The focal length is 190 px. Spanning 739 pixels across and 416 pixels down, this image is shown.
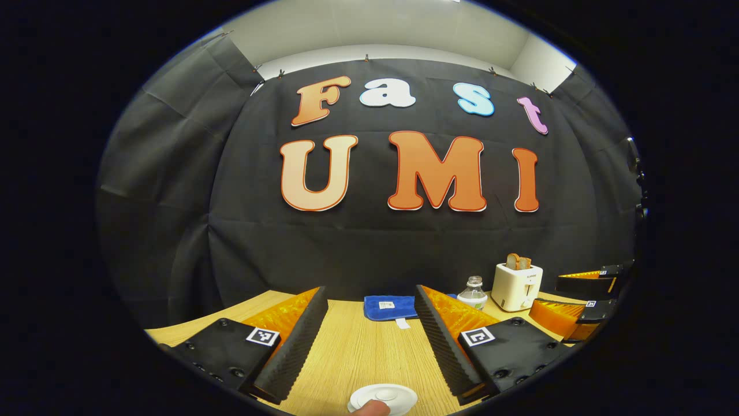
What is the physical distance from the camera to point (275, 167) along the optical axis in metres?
0.673

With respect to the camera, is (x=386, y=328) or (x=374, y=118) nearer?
(x=386, y=328)

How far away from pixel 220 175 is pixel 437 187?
0.877 m

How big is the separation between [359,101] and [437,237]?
696mm

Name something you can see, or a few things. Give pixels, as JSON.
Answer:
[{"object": "white teacup lid", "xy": [382, 398]}]

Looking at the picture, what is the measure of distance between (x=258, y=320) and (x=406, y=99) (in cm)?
87.3

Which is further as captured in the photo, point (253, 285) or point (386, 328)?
point (253, 285)

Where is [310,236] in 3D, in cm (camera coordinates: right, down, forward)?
(-21.8, 10.3, 64.9)

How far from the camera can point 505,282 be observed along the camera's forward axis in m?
0.443

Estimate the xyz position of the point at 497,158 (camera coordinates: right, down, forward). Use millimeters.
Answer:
(498, -234, 562)

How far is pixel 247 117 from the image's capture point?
0.642 meters

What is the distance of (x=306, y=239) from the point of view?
64.9 cm

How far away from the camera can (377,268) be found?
2.082ft

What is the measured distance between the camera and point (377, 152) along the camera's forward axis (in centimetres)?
64.4

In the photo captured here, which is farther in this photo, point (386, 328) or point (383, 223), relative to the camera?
point (383, 223)

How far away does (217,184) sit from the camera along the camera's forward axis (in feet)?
1.902

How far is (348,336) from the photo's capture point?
39.2 centimetres

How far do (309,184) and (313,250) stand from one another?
0.281m
